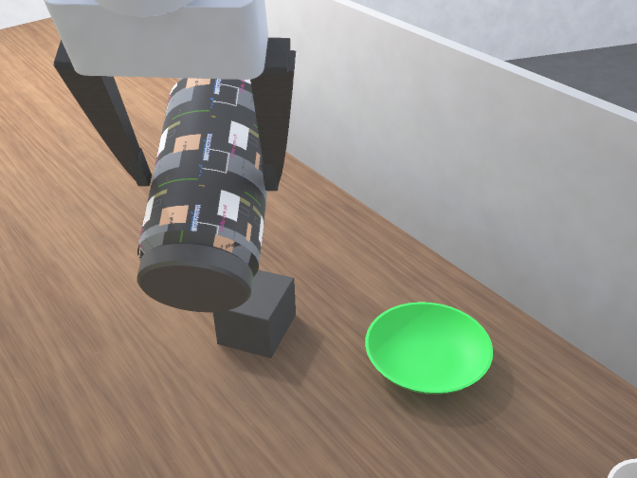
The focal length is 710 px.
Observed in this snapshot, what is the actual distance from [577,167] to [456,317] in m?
0.29

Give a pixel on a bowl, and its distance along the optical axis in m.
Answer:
(428,347), 0.776 m

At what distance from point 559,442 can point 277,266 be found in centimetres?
38.8

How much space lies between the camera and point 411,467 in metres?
0.66

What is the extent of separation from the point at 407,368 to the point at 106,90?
0.48 metres

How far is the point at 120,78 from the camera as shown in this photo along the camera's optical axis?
1368 millimetres

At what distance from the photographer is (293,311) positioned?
2.669ft

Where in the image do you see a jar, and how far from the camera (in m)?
[205, 199], 0.416 m

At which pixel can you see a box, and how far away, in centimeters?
[259,316], 74.2 centimeters

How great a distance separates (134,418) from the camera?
0.71 m

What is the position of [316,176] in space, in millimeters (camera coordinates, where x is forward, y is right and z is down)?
(1068, -4, -93)

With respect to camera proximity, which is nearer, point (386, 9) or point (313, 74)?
point (313, 74)

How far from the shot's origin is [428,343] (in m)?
0.78

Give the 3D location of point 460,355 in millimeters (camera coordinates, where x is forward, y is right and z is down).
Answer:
(766, 151, 124)

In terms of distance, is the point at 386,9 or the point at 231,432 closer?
the point at 231,432

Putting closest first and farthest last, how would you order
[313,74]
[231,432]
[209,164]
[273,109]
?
[273,109], [209,164], [231,432], [313,74]

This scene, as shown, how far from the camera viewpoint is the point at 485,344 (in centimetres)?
75.3

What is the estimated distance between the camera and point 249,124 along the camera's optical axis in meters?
0.46

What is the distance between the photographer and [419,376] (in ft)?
2.44

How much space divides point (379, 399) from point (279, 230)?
31.4 centimetres
